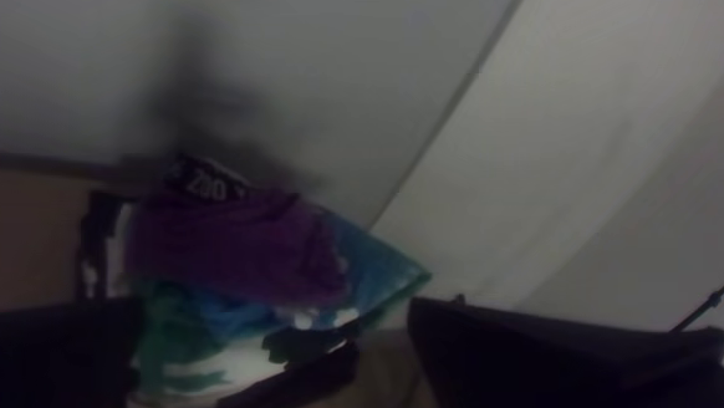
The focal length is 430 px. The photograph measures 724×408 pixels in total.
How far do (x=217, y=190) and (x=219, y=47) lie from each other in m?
0.31

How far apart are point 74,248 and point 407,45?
2.016 feet

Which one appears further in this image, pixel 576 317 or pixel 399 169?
pixel 576 317

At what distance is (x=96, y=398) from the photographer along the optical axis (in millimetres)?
69

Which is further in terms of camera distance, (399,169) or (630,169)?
(630,169)

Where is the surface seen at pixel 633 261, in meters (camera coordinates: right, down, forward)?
(1.028, 0.211, 1.351)

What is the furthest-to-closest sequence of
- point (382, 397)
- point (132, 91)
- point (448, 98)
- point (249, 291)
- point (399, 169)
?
point (382, 397) → point (399, 169) → point (448, 98) → point (132, 91) → point (249, 291)

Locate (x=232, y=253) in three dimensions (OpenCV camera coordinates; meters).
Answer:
(-0.115, 0.044, 0.367)

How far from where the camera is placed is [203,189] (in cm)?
39.9

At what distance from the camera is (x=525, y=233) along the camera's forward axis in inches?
52.40

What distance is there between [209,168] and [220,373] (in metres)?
0.20

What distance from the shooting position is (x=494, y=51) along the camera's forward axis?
0.75m

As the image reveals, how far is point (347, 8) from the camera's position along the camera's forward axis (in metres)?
0.62

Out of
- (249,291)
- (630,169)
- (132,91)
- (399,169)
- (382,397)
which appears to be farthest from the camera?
(382,397)

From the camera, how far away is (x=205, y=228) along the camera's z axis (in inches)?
14.74

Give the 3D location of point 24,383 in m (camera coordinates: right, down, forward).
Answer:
(-0.050, 0.028, 0.046)

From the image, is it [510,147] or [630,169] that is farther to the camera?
[630,169]

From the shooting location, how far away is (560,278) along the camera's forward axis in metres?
1.65

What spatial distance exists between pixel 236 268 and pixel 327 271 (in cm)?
8.6

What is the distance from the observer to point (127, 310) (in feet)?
0.28

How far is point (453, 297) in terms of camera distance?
5.145 ft

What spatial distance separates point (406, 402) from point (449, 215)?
85.3 cm

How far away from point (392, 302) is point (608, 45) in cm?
79.2
